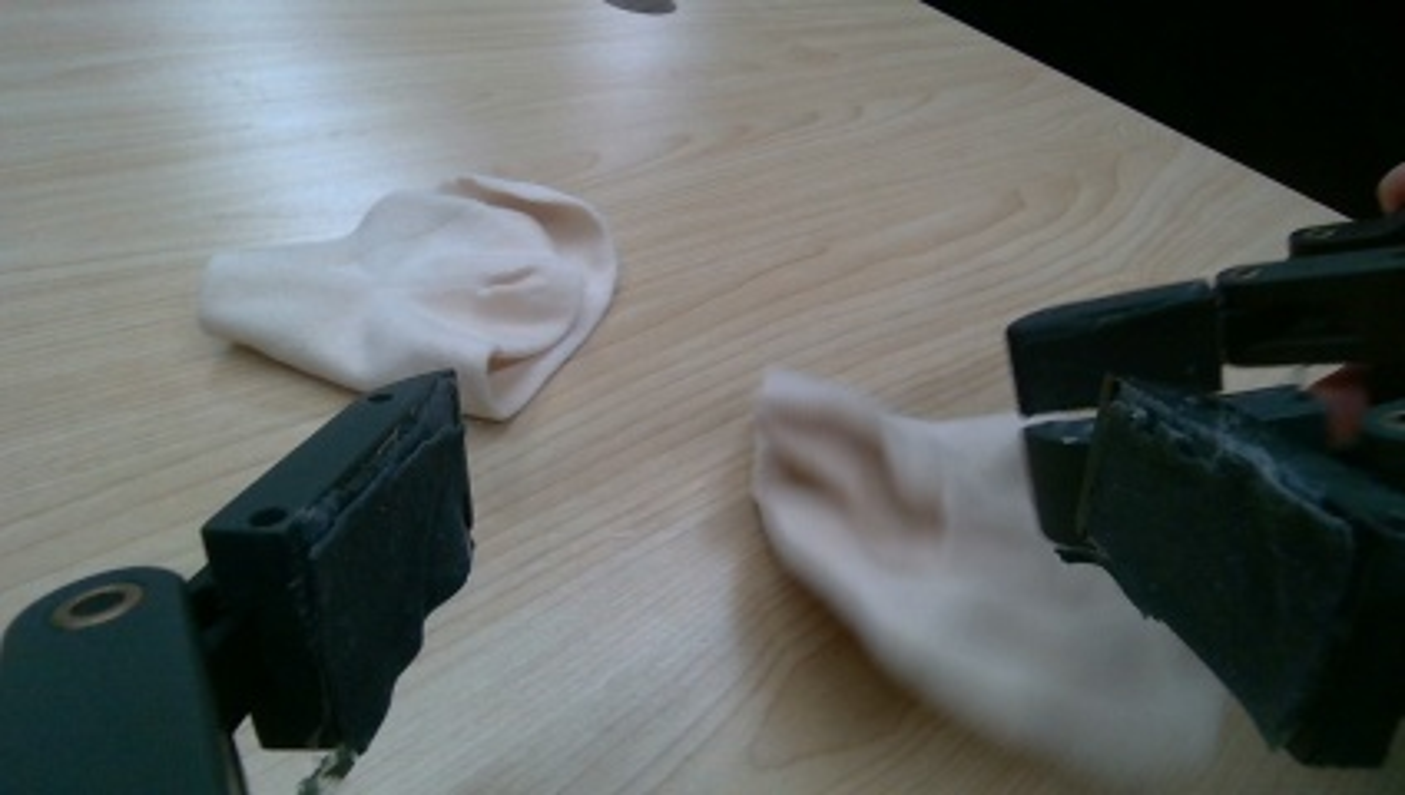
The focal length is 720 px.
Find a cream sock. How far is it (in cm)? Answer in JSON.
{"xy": [465, 283], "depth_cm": 20.6}
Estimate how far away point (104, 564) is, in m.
0.148
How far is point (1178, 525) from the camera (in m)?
0.080
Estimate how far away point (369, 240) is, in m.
0.212
